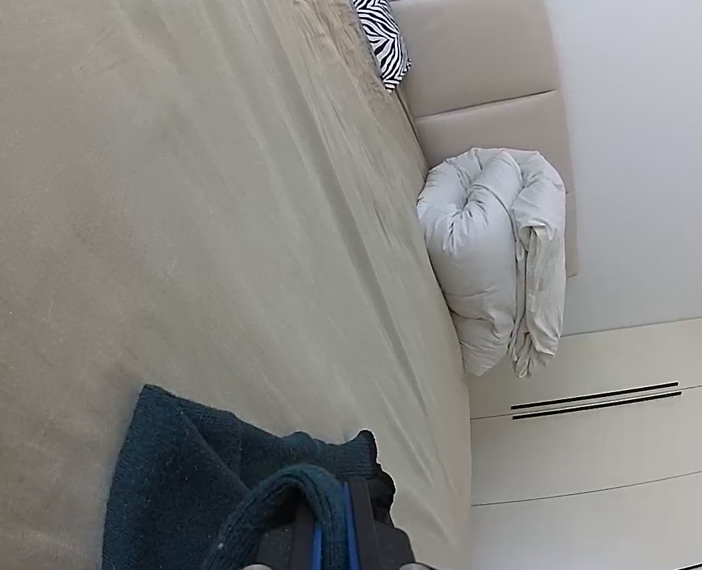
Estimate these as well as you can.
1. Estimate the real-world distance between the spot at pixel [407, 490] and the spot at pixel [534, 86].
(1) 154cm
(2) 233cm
1
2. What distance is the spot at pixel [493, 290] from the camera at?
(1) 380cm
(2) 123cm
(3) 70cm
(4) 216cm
2
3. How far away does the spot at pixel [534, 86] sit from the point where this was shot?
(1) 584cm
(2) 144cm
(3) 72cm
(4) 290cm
2
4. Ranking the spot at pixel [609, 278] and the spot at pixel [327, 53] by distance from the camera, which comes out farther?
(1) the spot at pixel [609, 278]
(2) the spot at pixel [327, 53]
1
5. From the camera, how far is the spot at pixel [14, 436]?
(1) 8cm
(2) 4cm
1
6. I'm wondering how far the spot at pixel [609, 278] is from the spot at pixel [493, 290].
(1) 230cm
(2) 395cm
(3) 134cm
3
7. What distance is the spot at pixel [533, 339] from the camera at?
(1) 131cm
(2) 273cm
1
